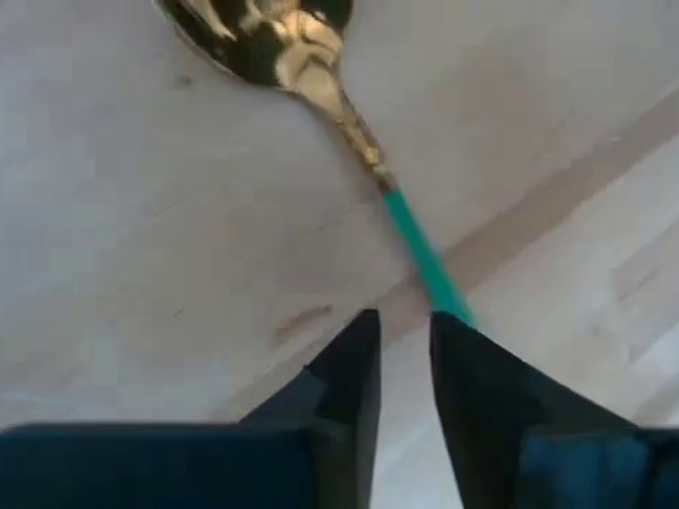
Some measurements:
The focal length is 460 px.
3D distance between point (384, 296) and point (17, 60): 90 mm
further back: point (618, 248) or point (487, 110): point (618, 248)
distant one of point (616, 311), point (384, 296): point (616, 311)
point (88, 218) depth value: 93 mm
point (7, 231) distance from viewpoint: 89 mm
